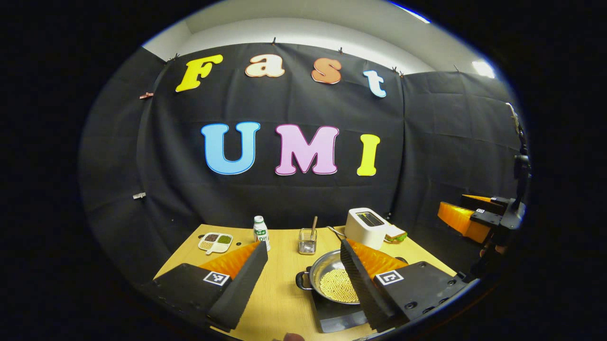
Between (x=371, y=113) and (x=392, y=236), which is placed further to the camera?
(x=371, y=113)

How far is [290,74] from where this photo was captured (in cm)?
74.0

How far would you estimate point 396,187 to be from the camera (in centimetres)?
100.5

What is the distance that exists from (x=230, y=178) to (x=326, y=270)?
0.683 m

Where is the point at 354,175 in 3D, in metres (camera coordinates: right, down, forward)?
(0.323, 0.018, 0.914)

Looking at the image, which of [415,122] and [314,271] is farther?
[415,122]

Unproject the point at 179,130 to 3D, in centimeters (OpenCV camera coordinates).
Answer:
(-73.4, -29.1, 64.6)

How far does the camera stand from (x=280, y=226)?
861 mm

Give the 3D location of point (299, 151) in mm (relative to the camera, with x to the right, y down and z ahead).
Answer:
(-17, -138, 824)

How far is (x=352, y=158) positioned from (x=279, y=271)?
0.786 m

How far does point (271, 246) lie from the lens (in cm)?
62.1

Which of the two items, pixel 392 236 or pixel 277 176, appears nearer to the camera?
pixel 392 236

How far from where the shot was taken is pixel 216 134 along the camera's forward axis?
71.2 centimetres

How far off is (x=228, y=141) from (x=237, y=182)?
10.16 inches

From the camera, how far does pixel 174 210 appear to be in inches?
27.26

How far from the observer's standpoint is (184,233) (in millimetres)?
719

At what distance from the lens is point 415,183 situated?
871 mm

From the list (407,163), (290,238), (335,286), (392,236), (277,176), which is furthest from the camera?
(407,163)

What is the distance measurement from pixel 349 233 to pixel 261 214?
0.498 metres

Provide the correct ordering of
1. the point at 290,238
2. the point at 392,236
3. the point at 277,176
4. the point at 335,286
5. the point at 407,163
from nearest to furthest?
the point at 335,286 < the point at 392,236 < the point at 290,238 < the point at 277,176 < the point at 407,163

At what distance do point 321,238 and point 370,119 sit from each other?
0.873 m

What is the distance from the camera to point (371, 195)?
967 millimetres

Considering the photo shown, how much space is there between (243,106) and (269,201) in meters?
0.622
